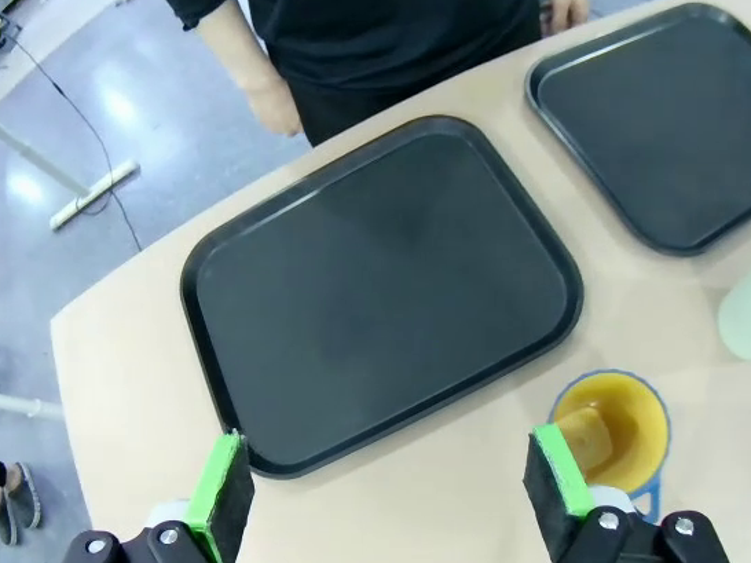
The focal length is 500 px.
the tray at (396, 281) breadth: 344 mm.
